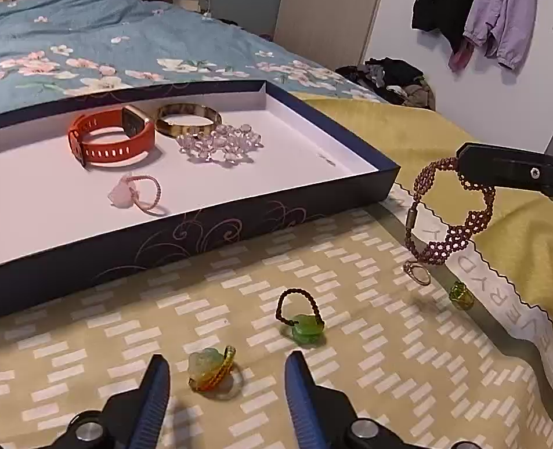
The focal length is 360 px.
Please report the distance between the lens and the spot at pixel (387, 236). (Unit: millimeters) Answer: About 247 millimeters.
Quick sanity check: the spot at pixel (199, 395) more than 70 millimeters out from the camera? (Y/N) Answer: Y.
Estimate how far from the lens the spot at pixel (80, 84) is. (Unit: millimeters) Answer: About 494 millimeters.
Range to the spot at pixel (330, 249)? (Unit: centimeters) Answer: About 21.9 centimeters.
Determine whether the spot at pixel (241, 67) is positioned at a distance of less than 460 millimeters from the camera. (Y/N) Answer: N.
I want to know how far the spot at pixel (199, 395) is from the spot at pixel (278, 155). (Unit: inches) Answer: About 8.4 inches.
